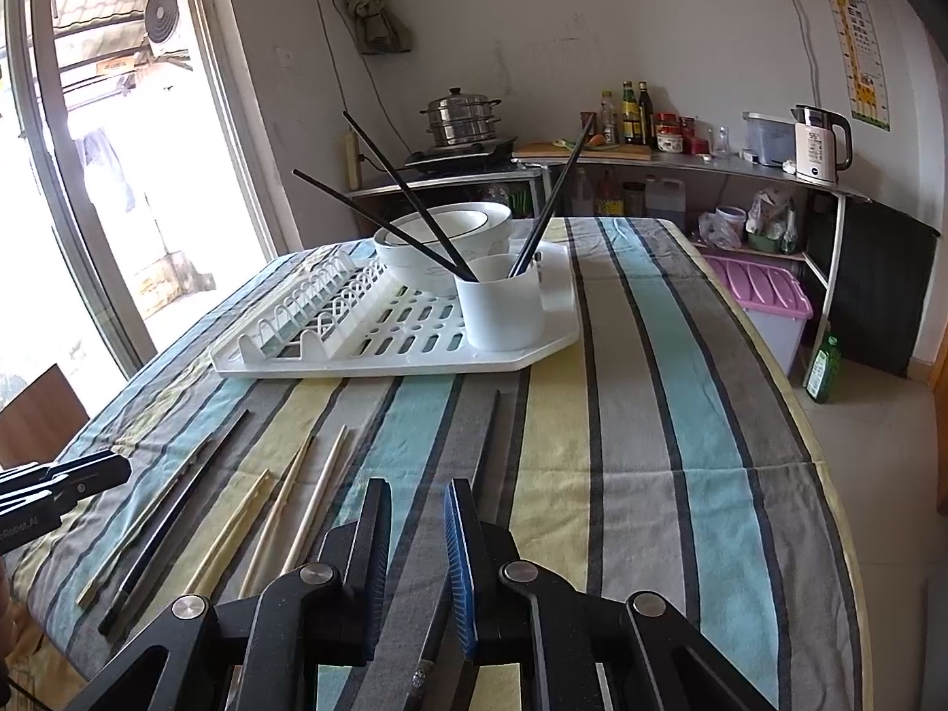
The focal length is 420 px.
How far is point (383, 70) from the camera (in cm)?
147.9
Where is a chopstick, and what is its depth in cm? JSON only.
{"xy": [524, 257], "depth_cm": 32.3}
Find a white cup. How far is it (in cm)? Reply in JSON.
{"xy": [502, 310], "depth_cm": 31.0}
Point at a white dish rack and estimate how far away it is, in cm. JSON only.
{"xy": [347, 319], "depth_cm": 42.7}
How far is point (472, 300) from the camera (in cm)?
31.7
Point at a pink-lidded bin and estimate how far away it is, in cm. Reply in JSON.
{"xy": [766, 300], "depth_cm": 94.4}
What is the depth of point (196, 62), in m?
0.969
